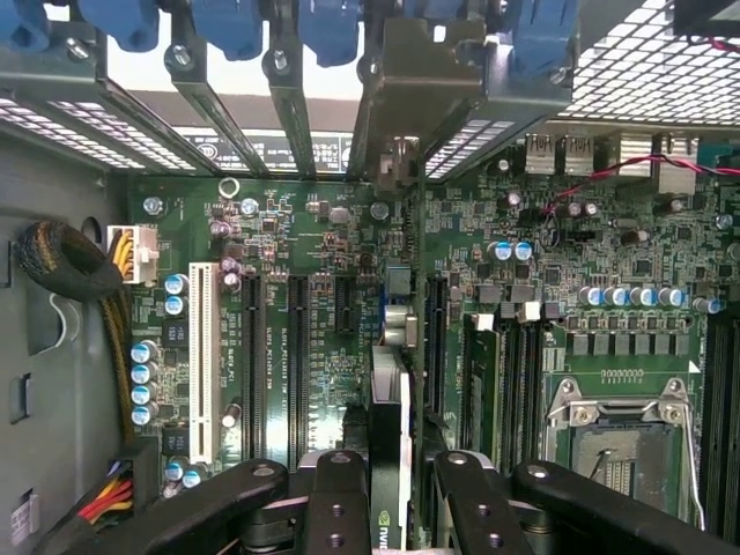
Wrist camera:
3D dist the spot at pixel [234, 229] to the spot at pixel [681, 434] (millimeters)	238
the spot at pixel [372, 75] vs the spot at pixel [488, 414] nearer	spot at pixel [372, 75]
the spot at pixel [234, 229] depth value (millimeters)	203
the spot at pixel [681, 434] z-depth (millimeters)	224
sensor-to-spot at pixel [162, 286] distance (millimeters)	200
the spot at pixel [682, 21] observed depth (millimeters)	85
